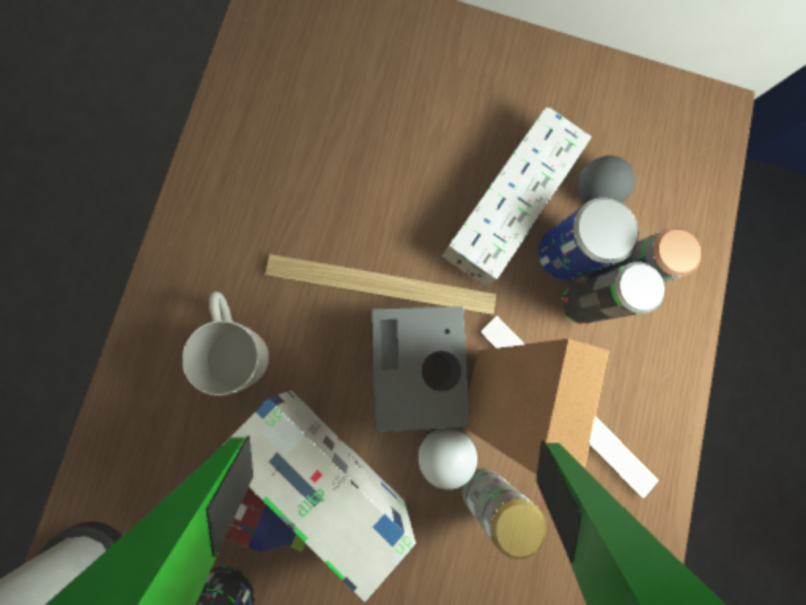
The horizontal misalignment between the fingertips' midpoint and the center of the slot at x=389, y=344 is 55 mm.
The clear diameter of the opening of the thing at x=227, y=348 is 76 mm.
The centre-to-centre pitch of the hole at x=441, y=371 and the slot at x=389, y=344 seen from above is 65 mm.
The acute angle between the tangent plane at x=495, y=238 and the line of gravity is 90 deg.
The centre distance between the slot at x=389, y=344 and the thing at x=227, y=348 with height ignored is 180 mm.
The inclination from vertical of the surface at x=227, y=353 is 90 deg.
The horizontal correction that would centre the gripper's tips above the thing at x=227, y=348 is 168 mm.
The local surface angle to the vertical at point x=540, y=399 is 0 deg.
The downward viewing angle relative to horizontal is 81 deg.
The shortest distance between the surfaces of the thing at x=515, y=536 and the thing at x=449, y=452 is 7 mm.
